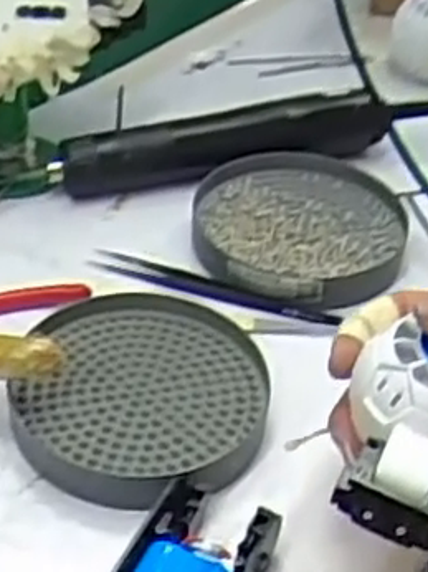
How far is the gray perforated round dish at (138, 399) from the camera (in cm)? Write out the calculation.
Edges: (6, 396), (270, 396)
Actual size parallel to the image plane ≈ 11.8 cm
Size in the image = 270 - 6 = 264 px
Focal length ≈ 1090 px
Distance from the camera = focal length * actual size / size in the image = 1090 * 11.8 / 264 = 48.7 cm
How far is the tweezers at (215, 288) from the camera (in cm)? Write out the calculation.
Edges: (98, 254), (340, 323)
Actual size parallel to the image plane ≈ 12.8 cm
Size in the image = sqrt((340 - 98)^2 + (323 - 254)^2) = 252 px
Distance from the camera = focal length * actual size / size in the image = 1090 * 12.8 / 252 = 55.4 cm
